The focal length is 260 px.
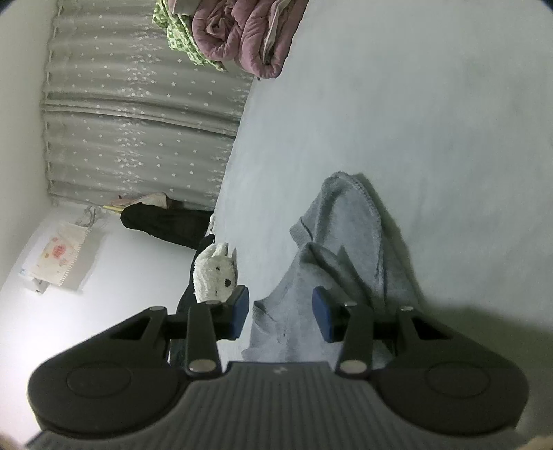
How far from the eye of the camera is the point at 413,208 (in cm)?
15.0

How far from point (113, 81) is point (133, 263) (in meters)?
1.767

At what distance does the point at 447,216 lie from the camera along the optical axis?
0.403 feet

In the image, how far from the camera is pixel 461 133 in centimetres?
11.5

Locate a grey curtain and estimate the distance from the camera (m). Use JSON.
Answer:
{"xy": [138, 121], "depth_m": 1.968}

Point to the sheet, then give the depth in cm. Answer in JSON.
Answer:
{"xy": [431, 121], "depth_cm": 13.8}

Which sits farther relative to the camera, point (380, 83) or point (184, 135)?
point (184, 135)

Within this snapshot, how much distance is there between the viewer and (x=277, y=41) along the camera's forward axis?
1.861 ft

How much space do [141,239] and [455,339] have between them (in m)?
2.832

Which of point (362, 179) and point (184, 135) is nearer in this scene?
point (362, 179)

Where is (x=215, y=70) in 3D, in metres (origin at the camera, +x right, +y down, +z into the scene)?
(-0.545, -1.361, 1.862)

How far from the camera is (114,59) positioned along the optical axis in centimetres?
154.7

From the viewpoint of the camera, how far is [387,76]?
0.185 meters

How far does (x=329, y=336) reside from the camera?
0.304 ft

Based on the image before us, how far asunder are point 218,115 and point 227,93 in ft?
0.728

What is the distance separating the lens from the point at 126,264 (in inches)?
86.28

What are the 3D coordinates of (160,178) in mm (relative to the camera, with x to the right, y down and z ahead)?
(-1209, -519, 2395)

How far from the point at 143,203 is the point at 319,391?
2812 millimetres

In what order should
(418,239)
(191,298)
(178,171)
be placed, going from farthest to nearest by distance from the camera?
1. (178,171)
2. (191,298)
3. (418,239)
